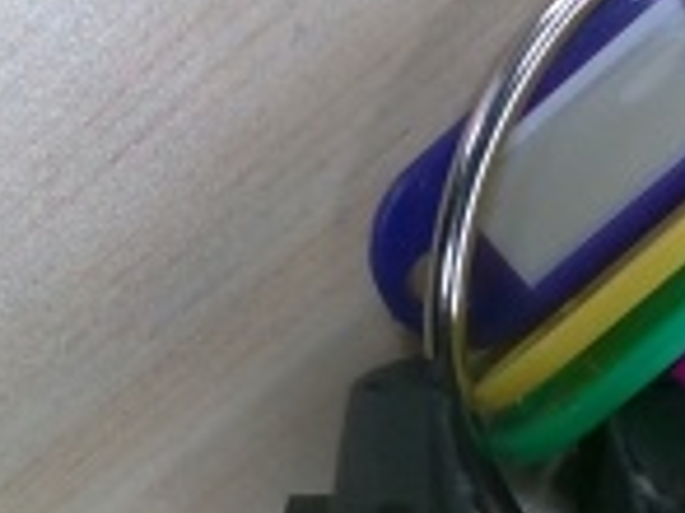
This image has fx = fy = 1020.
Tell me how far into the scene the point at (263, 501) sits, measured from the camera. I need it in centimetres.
~11.0 cm.
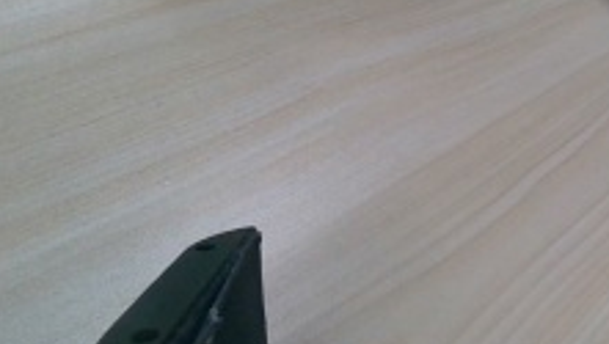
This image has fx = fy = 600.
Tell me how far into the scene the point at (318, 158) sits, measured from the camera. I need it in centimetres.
~17.9 cm.
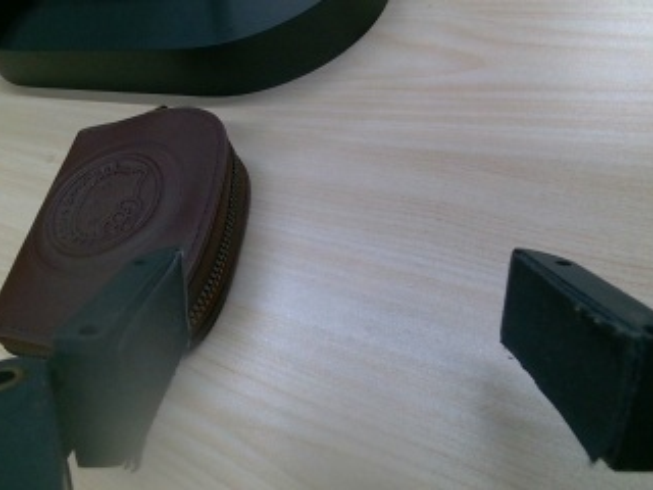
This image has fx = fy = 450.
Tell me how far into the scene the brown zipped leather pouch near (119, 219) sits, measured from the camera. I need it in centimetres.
~15.8 cm.
